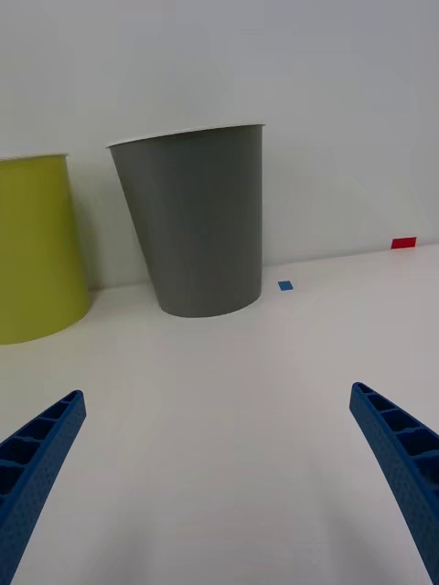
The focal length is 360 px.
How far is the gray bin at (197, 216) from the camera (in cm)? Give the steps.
Real size ≈ 22.5 cm
Opposite edges: (185, 132), (213, 314)
Apparent size = √((213 − 185)² + (314 − 132)²) = 184 px
Distance = focal length × real size / apparent size = 360 × 22.5 / 184 = 44.0 cm
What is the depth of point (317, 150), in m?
0.58
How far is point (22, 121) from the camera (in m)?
0.54
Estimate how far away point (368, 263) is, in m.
0.60
